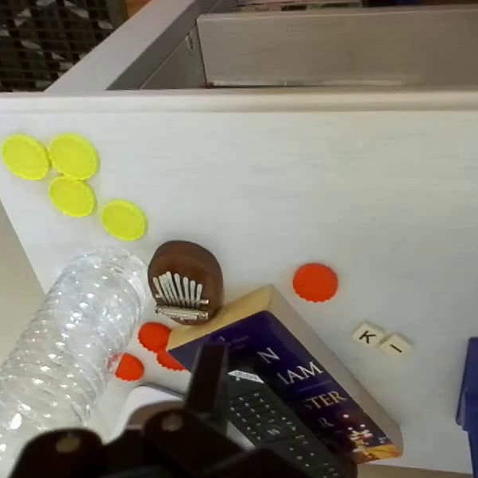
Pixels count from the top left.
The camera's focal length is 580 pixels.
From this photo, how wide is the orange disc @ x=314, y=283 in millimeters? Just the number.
33
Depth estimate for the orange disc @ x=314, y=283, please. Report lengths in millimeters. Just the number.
417
